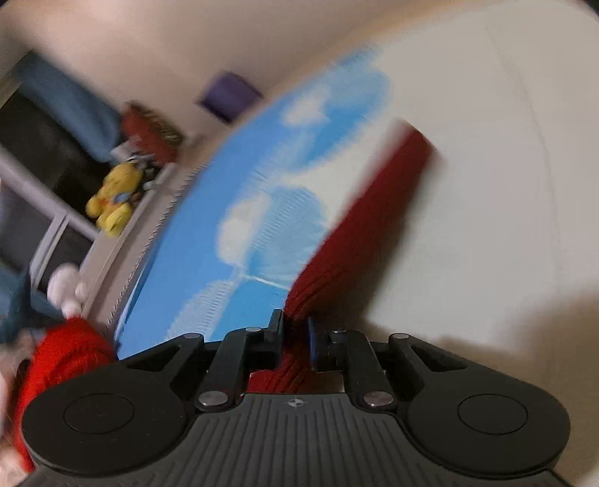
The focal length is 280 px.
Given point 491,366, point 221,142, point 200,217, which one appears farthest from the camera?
point 221,142

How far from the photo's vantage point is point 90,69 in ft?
3.319

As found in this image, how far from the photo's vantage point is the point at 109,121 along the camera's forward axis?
1421 mm

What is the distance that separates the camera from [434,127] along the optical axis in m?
0.229

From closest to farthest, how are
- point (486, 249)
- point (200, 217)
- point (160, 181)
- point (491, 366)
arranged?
point (491, 366)
point (486, 249)
point (200, 217)
point (160, 181)

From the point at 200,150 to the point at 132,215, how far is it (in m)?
0.456

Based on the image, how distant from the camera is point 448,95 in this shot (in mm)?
234

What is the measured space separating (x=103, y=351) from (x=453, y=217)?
83.7 centimetres

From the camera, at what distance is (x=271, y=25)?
2.638ft

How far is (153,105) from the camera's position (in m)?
1.139

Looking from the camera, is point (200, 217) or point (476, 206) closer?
point (476, 206)

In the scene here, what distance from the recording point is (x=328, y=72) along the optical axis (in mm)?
546

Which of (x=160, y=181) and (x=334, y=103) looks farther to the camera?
(x=160, y=181)

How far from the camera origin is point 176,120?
121.8 cm

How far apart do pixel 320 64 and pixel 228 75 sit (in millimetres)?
621

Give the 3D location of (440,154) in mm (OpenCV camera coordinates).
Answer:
(118, -80, 202)

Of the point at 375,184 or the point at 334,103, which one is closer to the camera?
the point at 375,184

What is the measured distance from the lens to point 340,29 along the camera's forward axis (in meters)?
0.742

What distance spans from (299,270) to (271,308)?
0.047 metres

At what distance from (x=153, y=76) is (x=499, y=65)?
4.882 feet

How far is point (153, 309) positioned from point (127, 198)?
0.818 m

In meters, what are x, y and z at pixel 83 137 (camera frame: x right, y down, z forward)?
(-1.451, -0.764, 1.365)

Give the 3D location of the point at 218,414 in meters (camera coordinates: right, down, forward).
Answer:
(-0.017, 0.035, 0.051)
